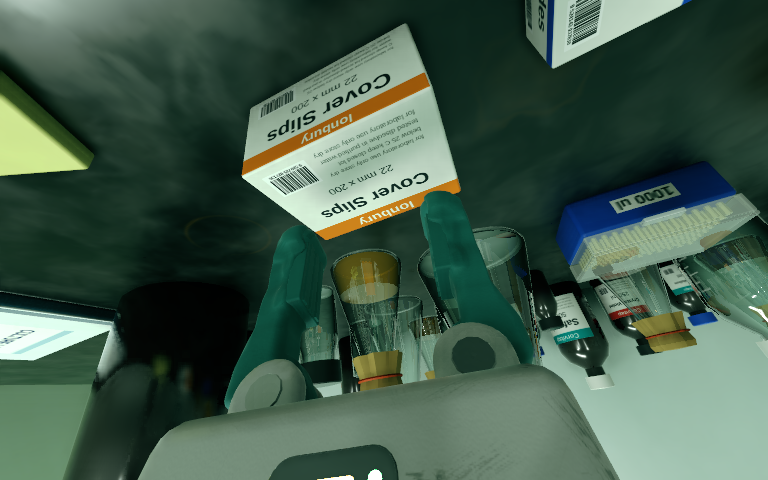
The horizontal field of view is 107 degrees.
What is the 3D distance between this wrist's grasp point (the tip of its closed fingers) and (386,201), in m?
0.040

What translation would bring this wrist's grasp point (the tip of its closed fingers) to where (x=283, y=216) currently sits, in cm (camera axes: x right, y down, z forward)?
(-7.8, -1.6, 11.4)

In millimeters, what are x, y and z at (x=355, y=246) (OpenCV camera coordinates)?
(-30, 7, 298)

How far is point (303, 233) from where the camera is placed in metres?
0.115

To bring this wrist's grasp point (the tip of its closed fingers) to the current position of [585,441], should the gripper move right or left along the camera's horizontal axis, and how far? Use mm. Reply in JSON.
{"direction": "right", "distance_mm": 31}

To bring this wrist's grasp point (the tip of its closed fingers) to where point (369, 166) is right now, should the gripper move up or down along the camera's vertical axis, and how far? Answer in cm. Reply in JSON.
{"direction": "up", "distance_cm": 3.1}

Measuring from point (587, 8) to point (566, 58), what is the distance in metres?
0.018

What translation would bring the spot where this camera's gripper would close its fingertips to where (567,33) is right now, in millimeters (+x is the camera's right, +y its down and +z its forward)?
(79, -79, -9)

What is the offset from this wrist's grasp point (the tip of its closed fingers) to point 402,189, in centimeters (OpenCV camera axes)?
(1.6, -2.3, 2.8)

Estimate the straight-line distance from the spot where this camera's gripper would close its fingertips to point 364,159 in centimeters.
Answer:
3.3

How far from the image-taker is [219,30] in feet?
0.395

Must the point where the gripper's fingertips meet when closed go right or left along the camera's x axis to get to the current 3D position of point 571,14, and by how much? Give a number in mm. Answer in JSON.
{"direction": "right", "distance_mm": 77}

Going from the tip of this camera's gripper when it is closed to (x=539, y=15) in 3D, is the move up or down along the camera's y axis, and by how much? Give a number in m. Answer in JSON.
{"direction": "up", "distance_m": 0.090}

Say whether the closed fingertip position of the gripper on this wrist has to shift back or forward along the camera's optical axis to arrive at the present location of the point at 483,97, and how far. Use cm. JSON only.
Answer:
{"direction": "forward", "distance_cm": 4.5}

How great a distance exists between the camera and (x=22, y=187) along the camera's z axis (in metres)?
0.173

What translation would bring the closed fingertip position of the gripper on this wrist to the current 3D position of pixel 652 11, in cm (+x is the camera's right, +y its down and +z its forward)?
(11.1, -8.6, -1.1)

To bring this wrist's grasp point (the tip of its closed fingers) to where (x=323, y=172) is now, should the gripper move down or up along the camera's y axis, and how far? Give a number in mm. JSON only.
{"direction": "up", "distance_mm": 28}

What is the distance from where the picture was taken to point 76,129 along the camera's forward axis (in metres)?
0.148

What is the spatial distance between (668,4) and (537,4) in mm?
48

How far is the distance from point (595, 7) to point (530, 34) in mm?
31
